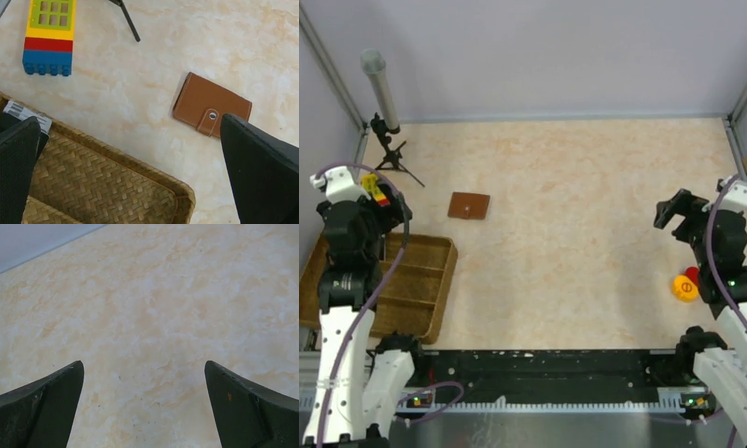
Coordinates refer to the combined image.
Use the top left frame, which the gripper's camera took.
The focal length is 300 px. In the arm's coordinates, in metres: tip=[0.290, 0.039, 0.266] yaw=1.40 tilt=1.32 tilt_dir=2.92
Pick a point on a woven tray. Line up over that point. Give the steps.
Woven tray: at (110, 182)
Going straight down, the gripper lands at: (93, 184)
Gap right in the picture ≈ 0.021 m
Gap up in the picture ≈ 0.003 m
Picture right, in the arm's axes = (cos(yaw), sin(yaw)) = (cos(1.40), sin(1.40)) = (0.170, 0.985)
Picture up, in the arm's axes = (-sin(yaw), cos(yaw)) = (-0.985, 0.170)
Move = gap right * picture right + gap up * picture up = 0.021 * (0.170, 0.985) + 0.003 * (-0.985, 0.170) = (0.001, 0.021) m
Goal = tip + move = (0.290, 0.039) + (0.001, 0.021) = (0.291, 0.060) m
Length of the move = sqrt(0.001^2 + 0.021^2) = 0.021 m
Lined up already (within 0.02 m)? 0.021 >= 0.02, so no
